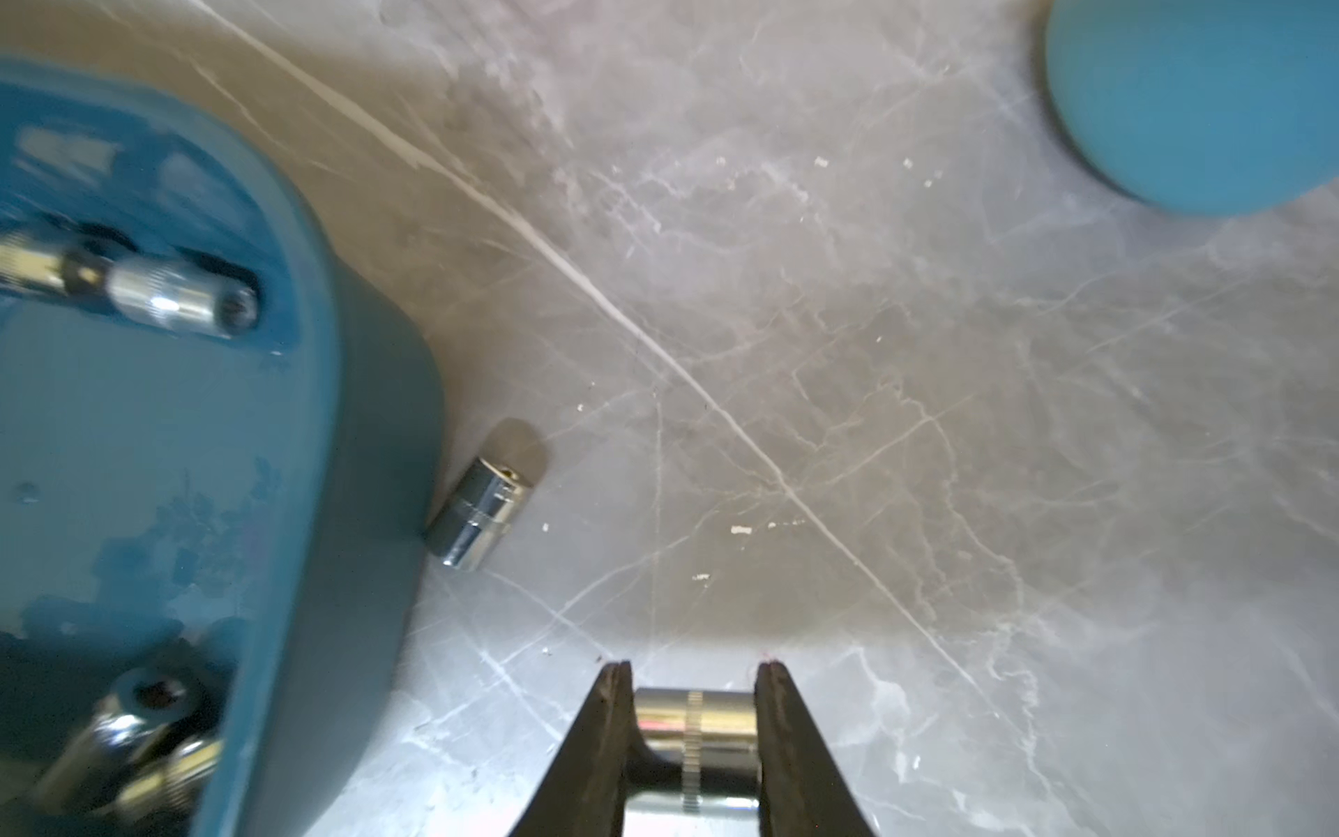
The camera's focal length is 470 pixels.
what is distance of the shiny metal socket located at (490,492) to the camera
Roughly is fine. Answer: Maybe 125 millimetres.
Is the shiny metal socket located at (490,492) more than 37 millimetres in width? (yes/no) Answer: No
